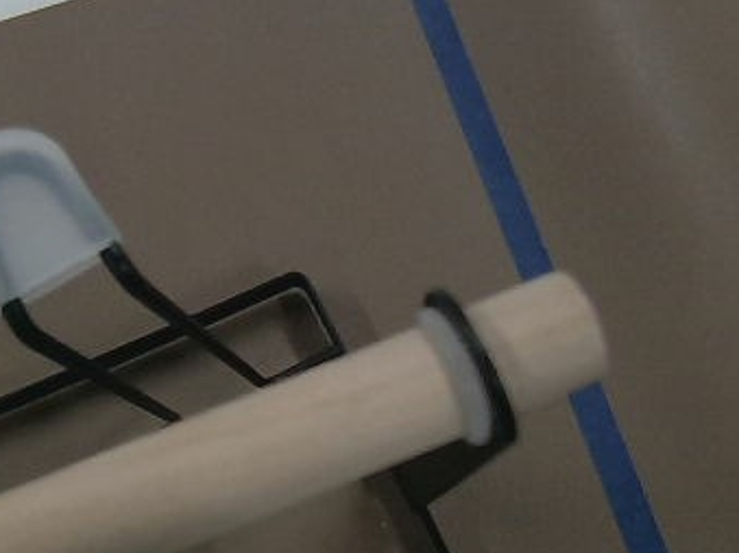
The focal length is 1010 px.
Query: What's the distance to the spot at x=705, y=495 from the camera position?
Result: 29.4 cm
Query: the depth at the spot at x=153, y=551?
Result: 11.4 cm
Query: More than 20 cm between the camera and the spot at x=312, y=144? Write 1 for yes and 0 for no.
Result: 1
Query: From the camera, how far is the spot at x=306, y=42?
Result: 33.1 cm
